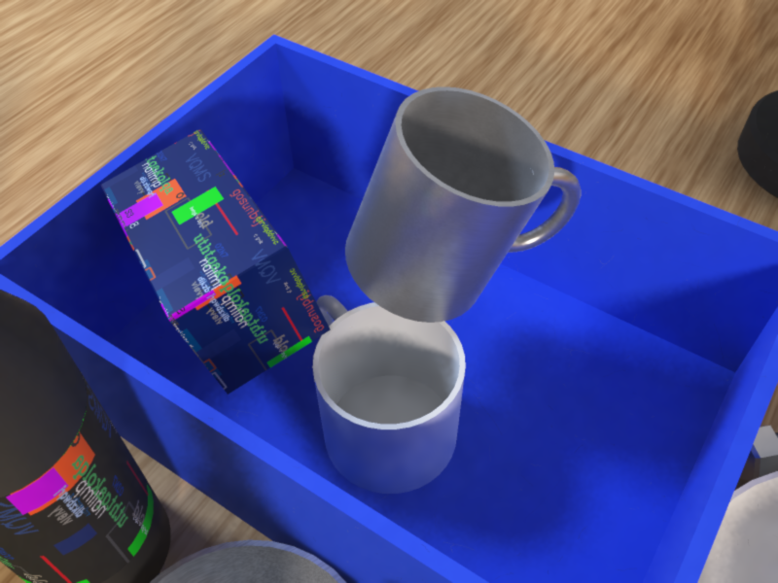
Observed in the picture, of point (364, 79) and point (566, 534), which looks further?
point (364, 79)

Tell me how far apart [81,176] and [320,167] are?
200 millimetres

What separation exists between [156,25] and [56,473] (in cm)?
57.5

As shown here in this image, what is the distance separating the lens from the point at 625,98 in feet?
2.235

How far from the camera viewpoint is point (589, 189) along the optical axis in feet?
1.519

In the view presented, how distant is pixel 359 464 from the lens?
0.428 metres

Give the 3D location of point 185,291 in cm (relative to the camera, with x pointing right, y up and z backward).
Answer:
(-9.8, 0.0, -36.9)

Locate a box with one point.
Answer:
(215, 261)

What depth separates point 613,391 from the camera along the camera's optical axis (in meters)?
0.491

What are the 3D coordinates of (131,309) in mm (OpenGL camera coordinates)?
(-177, -12, -526)

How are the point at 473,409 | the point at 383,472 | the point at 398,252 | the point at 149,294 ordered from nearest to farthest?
the point at 398,252, the point at 383,472, the point at 473,409, the point at 149,294

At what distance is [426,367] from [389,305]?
2.86 inches

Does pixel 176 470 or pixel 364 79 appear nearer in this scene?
pixel 176 470

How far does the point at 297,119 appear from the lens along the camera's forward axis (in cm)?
57.9

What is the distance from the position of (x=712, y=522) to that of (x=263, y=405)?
0.904 feet

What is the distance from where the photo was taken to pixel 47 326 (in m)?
0.298

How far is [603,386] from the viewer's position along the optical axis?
494mm

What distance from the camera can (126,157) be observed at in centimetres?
46.2
